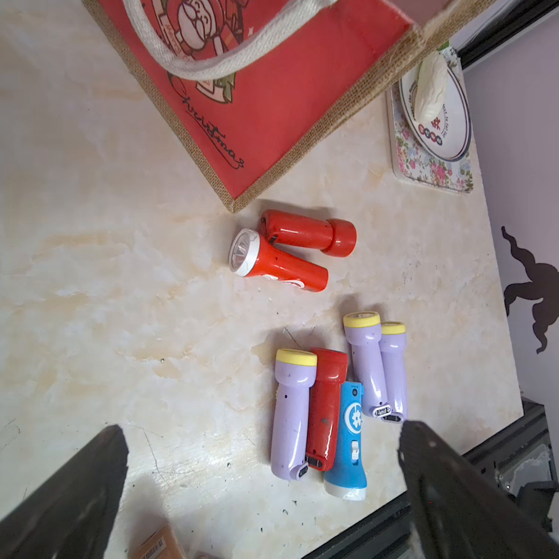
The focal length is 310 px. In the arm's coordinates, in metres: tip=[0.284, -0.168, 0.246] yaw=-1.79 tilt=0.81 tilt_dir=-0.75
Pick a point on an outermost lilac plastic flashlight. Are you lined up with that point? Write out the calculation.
Outermost lilac plastic flashlight: pixel (296, 364)
Going straight down, the gripper lands at: (147, 371)
Gap right in the picture: about 0.146 m
Gap up in the picture: about 0.004 m
Picture right, in the arm's axes = (cos(yaw), sin(yaw)) = (cos(-1.79), sin(-1.79)) = (-0.217, -0.976)
Picture up, in the arm's axes = (-sin(yaw), cos(yaw)) = (0.976, -0.217)
Move = gap right * picture right + gap up * picture up = 0.146 * (-0.217, -0.976) + 0.004 * (0.976, -0.217) = (-0.028, -0.143) m
New position = tip + move = (0.284, -0.168) + (-0.028, -0.143) = (0.256, -0.311) m
Distance to move = sqrt((-0.028)^2 + (-0.143)^2) = 0.146 m
Lined up (within 0.02 m)? 0.146 >= 0.02, so no
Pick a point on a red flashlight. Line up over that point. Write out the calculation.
Red flashlight: pixel (286, 228)
Going straight down, the gripper lands at: (147, 371)
Gap right in the picture: about 0.138 m
Gap up in the picture: about 0.145 m
Picture right, in the arm's axes = (cos(yaw), sin(yaw)) = (cos(-1.79), sin(-1.79)) = (-0.217, -0.976)
Picture up, in the arm's axes = (-sin(yaw), cos(yaw)) = (0.976, -0.217)
Move = gap right * picture right + gap up * picture up = 0.138 * (-0.217, -0.976) + 0.145 * (0.976, -0.217) = (0.112, -0.166) m
New position = tip + move = (0.284, -0.168) + (0.112, -0.166) = (0.396, -0.334) m
Distance to move = sqrt(0.112^2 + (-0.166)^2) = 0.200 m
Lined up before moving (within 0.02 m)? 0.200 >= 0.02, so no
